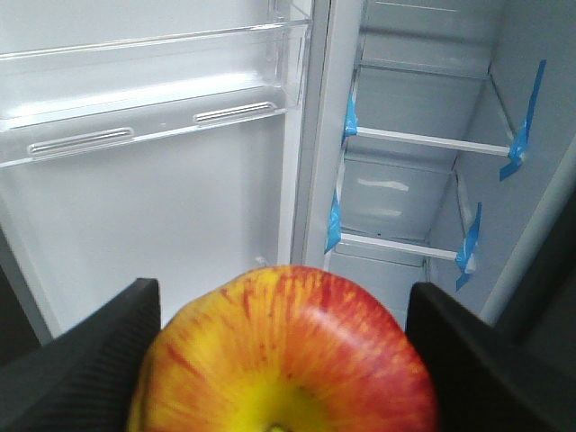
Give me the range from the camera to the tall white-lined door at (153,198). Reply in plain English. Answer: Maybe 502 mm.
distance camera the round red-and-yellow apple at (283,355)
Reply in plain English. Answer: The camera is 91 mm from the round red-and-yellow apple at (283,355).
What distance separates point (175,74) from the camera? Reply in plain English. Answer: Looks like 419 mm.
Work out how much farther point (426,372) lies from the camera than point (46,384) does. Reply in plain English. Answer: That's about 33 mm.
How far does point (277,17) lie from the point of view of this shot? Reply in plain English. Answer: I'd say 421 mm.
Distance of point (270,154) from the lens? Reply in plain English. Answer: Approximately 522 mm.
